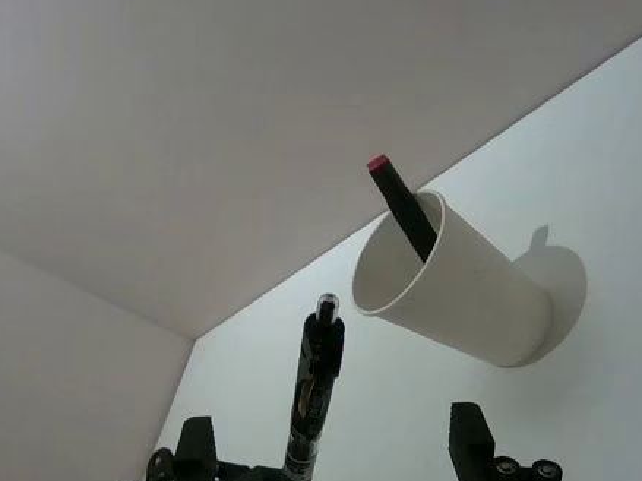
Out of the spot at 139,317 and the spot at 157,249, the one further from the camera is the spot at 139,317.
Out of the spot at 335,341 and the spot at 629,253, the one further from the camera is the spot at 629,253.
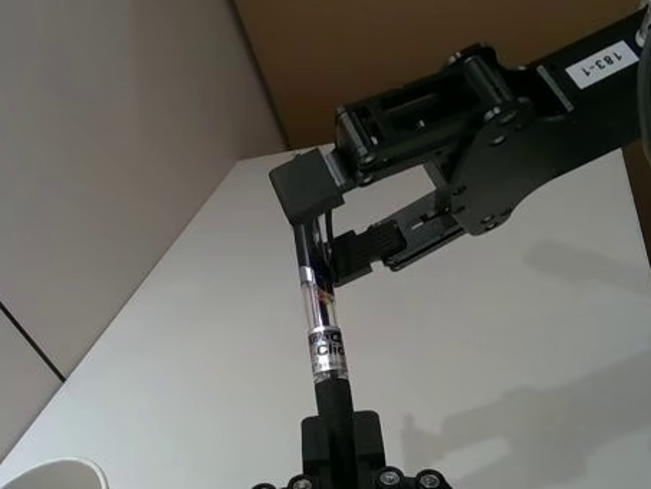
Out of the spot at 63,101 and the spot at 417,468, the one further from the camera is the spot at 63,101.
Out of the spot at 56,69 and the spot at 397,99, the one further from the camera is the spot at 56,69.
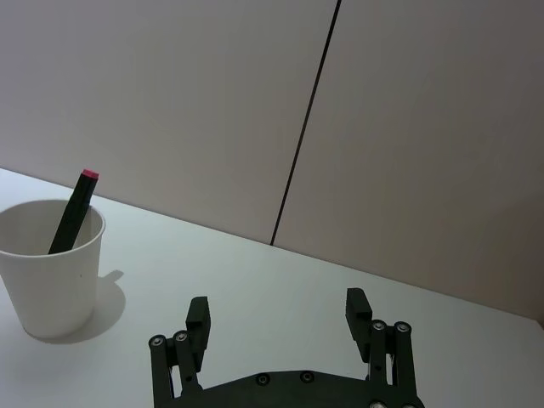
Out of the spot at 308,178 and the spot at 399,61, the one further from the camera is the spot at 308,178.
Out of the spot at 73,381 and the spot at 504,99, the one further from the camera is the spot at 504,99.
